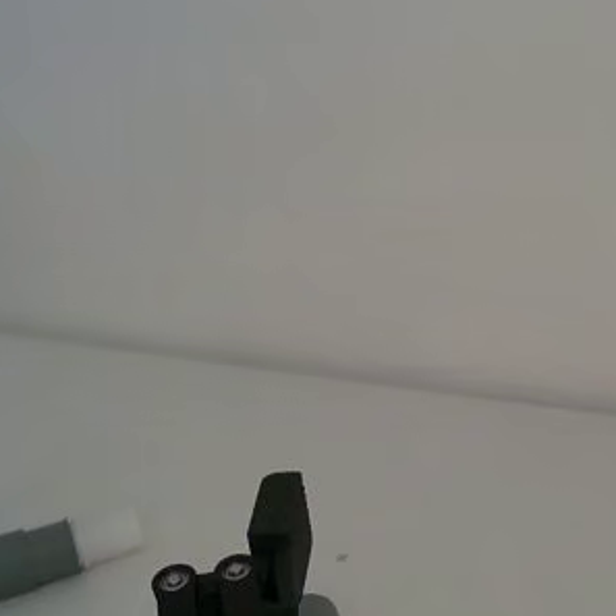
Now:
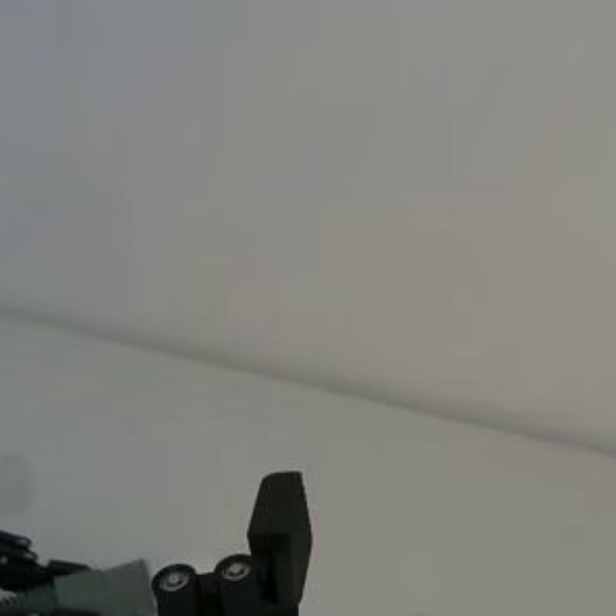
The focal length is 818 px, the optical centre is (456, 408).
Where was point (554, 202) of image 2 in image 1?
[448, 156]
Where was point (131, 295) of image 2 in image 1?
[35, 274]
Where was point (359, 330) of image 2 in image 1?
[269, 295]
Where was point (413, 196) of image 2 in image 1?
[313, 157]
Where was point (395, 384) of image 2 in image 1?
[307, 346]
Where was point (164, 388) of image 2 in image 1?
[76, 363]
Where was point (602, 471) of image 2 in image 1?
[510, 414]
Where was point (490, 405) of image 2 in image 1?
[400, 360]
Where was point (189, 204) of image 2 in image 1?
[90, 177]
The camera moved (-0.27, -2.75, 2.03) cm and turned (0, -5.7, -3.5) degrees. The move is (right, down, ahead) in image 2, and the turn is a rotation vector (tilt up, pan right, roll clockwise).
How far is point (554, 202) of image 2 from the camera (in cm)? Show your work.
Same point in image 1: (448, 156)
Lens distortion: small
Corrected for the turn = (448, 156) rotated by (0, 5.7, 3.5) degrees = (545, 157)
Disparity in y = 157 - 202 = -45 px
Pixels from centre = 157 - 408 = -251 px
Depth = (focal length * move down - pixels from centre * move ahead) / disparity = (818 * (-2.75) - (-251) * 2.03) / (-45) = (-2249.5 - (-509.53)) / (-45) = -1739.97 / (-45) = 38.7 cm
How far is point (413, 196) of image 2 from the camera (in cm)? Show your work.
Same point in image 1: (313, 157)
Lens distortion: small
Corrected for the turn = (313, 157) rotated by (0, 5.7, 3.5) degrees = (411, 154)
Disparity in y = 154 - 196 = -42 px
Pixels from centre = 154 - 408 = -254 px
Depth = (focal length * move down - pixels from centre * move ahead) / disparity = (818 * (-2.75) - (-254) * 2.03) / (-42) = (-2249.5 - (-515.62)) / (-42) = -1733.88 / (-42) = 41.3 cm
